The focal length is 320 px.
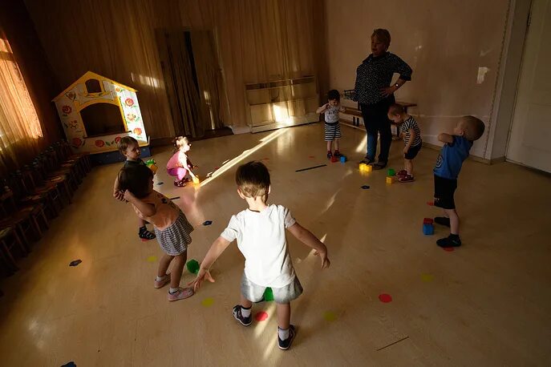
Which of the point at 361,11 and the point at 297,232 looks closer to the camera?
the point at 297,232

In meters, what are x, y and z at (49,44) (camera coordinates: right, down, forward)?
(-3.27, -2.01, 4.61)

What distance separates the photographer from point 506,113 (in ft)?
10.2

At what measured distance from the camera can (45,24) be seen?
14.9 feet

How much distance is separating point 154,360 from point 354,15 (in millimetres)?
5182

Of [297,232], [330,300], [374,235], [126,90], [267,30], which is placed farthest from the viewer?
[267,30]

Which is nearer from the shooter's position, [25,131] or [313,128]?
[25,131]

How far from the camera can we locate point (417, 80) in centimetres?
393

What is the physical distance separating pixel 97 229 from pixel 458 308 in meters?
2.62

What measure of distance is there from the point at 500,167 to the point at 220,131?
455 cm

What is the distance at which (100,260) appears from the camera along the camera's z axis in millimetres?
2201

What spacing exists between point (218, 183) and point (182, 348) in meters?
2.14

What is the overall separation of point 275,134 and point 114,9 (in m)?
3.07

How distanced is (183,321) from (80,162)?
338 cm

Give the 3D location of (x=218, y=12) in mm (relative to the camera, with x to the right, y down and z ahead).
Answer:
(-933, -2806, 5223)

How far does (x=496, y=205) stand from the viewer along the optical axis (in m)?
2.43

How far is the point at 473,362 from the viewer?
1260mm

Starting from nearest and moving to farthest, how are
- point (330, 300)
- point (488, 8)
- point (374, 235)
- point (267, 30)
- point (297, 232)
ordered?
1. point (297, 232)
2. point (330, 300)
3. point (374, 235)
4. point (488, 8)
5. point (267, 30)

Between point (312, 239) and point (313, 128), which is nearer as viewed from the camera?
point (312, 239)

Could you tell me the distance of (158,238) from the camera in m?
1.68

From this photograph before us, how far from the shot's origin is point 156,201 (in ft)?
5.28

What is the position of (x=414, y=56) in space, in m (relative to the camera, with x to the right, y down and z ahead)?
(1.69, -1.55, 3.89)

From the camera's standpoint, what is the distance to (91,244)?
95.5 inches
